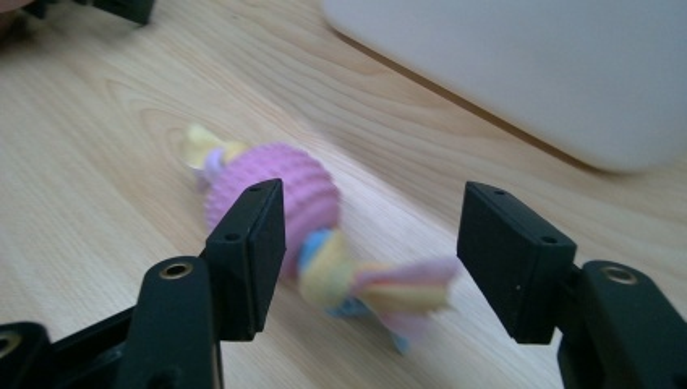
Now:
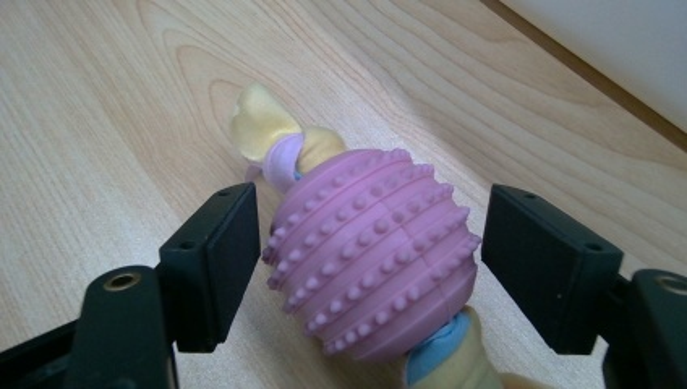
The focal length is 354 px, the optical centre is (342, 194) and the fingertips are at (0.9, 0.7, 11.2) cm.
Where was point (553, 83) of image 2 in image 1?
[410, 96]
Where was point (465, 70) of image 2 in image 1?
[350, 97]
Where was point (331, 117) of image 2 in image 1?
[256, 142]
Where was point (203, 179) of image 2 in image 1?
[166, 195]
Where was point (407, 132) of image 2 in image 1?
[310, 143]
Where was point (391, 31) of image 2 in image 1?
[295, 78]
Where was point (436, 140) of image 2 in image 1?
[331, 145]
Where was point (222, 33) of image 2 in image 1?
[173, 96]
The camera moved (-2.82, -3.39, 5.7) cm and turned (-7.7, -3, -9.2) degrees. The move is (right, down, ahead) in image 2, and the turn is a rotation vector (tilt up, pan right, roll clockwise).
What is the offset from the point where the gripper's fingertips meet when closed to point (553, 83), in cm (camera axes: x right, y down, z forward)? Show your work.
Match in image 1: (410, 96)
Lens distortion: small
With the camera's turn undone = (410, 96) rotated by (7.7, 3, 9.2) degrees = (453, 56)
Shift in x = 453 − 553 = -100 px
Pixels from centre = 453 − 342 = 111 px
Depth = (focal length × move right − pixels from centre × move ahead) ÷ shift = (354 × (-2.82) − 111 × 5.7) ÷ (-100) = (-998.28 − 632.7) ÷ (-100) = -1630.98 ÷ (-100) = 16.3 cm
Right of the camera = (x − centre x) × depth ÷ focal length = (553 − 342) × 16.3 ÷ 354 = 9.7 cm
Down from the camera = (y − centre y) × depth ÷ focal length = (83 − 194) × 16.3 ÷ 354 = -5.1 cm
From the fingertips = (right, down, depth) − fingertips = (9.7, -5.1, 16.3) − (0.9, 0.7, 11.2) = (8.8, -5.8, 5.1) cm
Between the fingers? no
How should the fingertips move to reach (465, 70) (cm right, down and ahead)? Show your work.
Match in image 1: (350, 97)
Lens distortion: small
With the camera's turn undone = (350, 97) rotated by (7.7, 3, 9.2) degrees = (390, 48)
Shift in x = 390 − 465 = -75 px
Pixels from centre = 390 − 342 = 48 px
Depth = (focal length × move right − pixels from centre × move ahead) ÷ shift = (354 × (-2.82) − 48 × 5.7) ÷ (-75) = (-998.28 − 273.6) ÷ (-75) = -1271.88 ÷ (-75) = 17.0 cm
Right of the camera = (x − centre x) × depth ÷ focal length = (465 − 342) × 17.0 ÷ 354 = 5.9 cm
Down from the camera = (y − centre y) × depth ÷ focal length = (70 − 194) × 17.0 ÷ 354 = -6.0 cm
From the fingertips = (right, down, depth) − fingertips = (5.9, -6.0, 17.0) − (0.9, 0.7, 11.2) = (5.0, -6.7, 5.8) cm
Between the fingers? no
